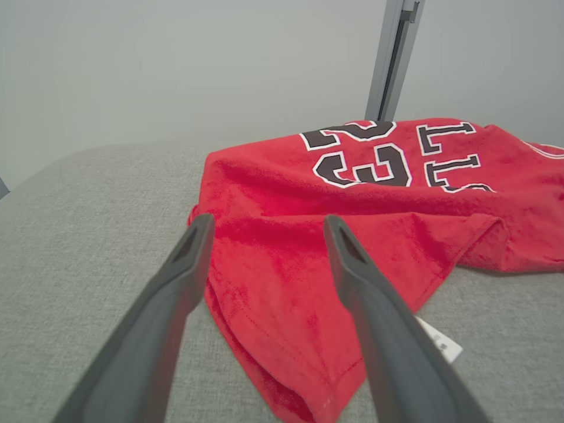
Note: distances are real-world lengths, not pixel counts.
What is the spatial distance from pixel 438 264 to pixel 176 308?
0.584 ft

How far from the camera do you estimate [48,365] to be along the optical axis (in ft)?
0.51

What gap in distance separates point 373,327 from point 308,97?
60.6cm

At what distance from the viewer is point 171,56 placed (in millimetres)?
557

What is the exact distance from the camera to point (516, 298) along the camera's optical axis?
0.595 ft

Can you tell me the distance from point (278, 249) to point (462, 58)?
59.5 centimetres

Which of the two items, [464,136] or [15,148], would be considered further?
[15,148]

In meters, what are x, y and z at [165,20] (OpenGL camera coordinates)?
(-0.218, 0.358, -0.515)

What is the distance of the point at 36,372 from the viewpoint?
15.2cm

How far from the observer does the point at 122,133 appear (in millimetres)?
673

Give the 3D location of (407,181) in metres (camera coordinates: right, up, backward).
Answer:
(0.107, 0.026, -0.246)

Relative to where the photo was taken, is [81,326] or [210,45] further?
[210,45]

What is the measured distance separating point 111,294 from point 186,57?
52.4 cm

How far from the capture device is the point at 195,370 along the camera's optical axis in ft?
0.50

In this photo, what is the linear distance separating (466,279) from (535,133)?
2.202 feet

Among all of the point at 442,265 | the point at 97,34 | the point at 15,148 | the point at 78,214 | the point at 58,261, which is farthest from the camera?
the point at 15,148

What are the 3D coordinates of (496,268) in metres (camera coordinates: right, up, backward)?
(0.142, -0.038, -0.190)

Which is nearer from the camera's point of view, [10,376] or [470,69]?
[10,376]

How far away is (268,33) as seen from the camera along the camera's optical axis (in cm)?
52.9

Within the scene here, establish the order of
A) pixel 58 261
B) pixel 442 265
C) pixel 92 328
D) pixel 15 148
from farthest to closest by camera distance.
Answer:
1. pixel 15 148
2. pixel 58 261
3. pixel 442 265
4. pixel 92 328

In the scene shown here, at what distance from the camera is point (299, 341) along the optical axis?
6.12 inches

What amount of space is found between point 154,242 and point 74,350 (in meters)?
0.09

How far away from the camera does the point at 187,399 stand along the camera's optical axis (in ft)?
0.47
